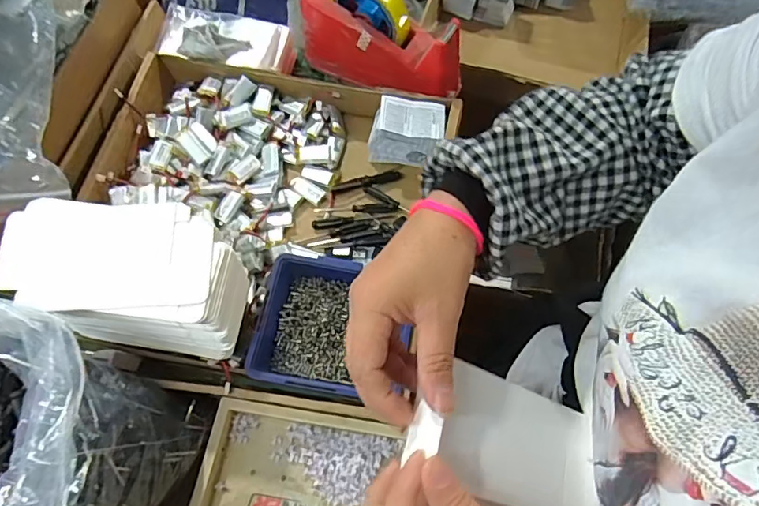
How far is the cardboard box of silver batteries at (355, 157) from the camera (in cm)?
56.6
